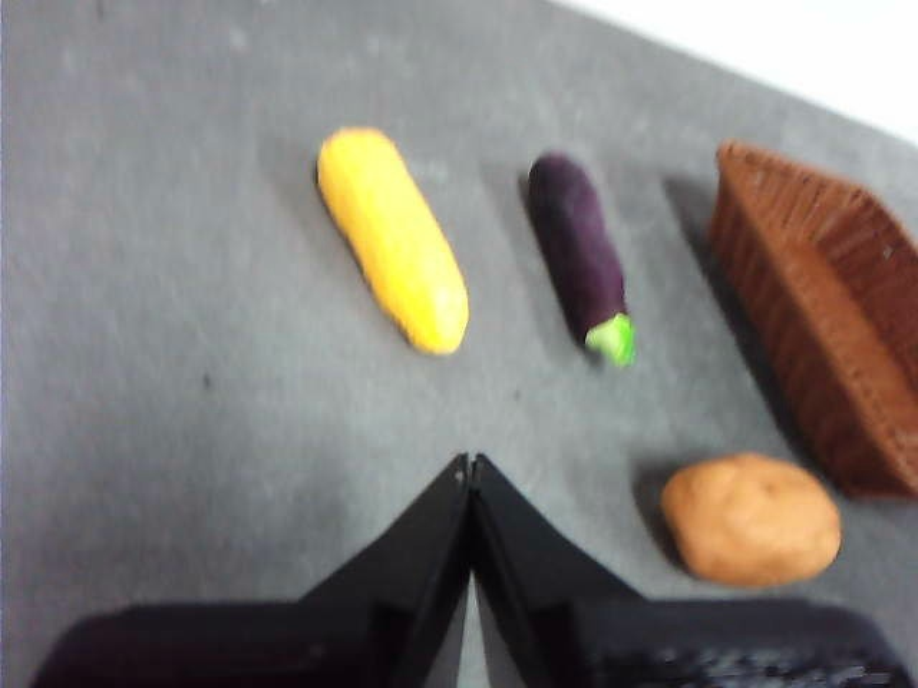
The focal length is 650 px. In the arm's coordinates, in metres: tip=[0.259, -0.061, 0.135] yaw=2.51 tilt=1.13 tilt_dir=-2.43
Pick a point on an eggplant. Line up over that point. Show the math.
Eggplant: at (575, 248)
Where the gripper would land: (311, 652)
Error right in the picture ≈ 0.111 m
Error up in the picture ≈ 0.225 m
Picture right, in the arm's axes = (cos(yaw), sin(yaw)) = (cos(2.51), sin(2.51)) = (-0.807, 0.590)
Picture up, in the arm's axes = (-sin(yaw), cos(yaw)) = (-0.590, -0.807)
Move = error right * picture right + error up * picture up = 0.111 * (-0.807, 0.590) + 0.225 * (-0.590, -0.807) = (-0.222, -0.116) m
New position = tip + move = (0.259, -0.061) + (-0.222, -0.116) = (0.037, -0.177) m
Distance to move = sqrt((-0.222)^2 + (-0.116)^2) = 0.250 m
Lined up before moving (within 0.02 m)? 0.250 >= 0.02, so no
